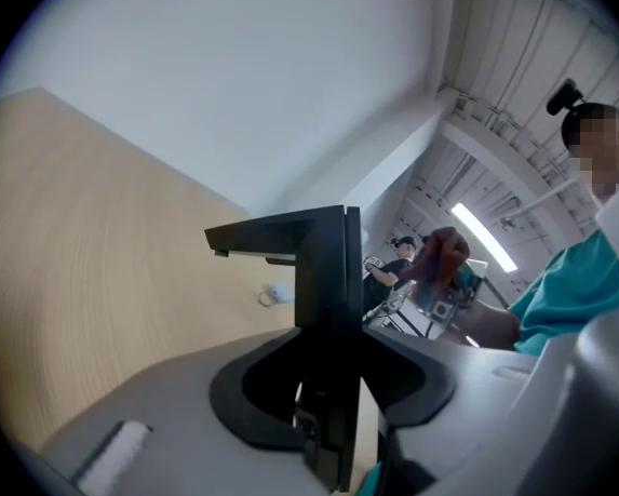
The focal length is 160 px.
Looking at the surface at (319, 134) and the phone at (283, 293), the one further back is the surface at (319, 134).
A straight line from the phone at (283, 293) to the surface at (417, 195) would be 3.317 metres long.
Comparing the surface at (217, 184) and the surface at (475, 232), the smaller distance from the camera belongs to the surface at (217, 184).
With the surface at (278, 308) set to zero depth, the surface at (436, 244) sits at -0.249 metres.
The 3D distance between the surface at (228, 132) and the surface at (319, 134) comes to 0.493 metres.
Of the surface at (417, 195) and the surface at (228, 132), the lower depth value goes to the surface at (228, 132).
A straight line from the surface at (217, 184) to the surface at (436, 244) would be 0.824 metres long.
